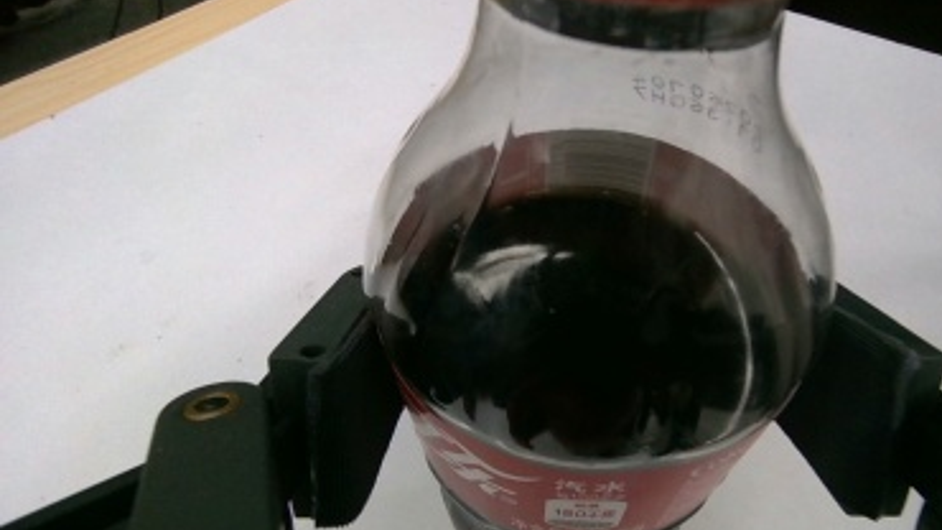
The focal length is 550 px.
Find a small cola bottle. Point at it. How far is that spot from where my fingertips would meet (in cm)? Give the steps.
Where the fingertips would meet: at (590, 322), depth ≈ 11.2 cm
Small cola bottle: at (597, 281), depth ≈ 6.5 cm
Forward = object depth - fingertip depth = 6.5 - 11.2 = -4.7 cm
Right of the fingertips ≈ -0.4 cm
Down from the fingertips ≈ -0.8 cm
Distance = sqrt(forward^2 + right^2 + down^2) = sqrt((-4.7)^2 + (-0.4)^2 + (-0.8)^2) = 4.8 cm
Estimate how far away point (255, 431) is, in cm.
6.1
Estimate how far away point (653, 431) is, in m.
0.070
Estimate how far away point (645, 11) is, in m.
0.052
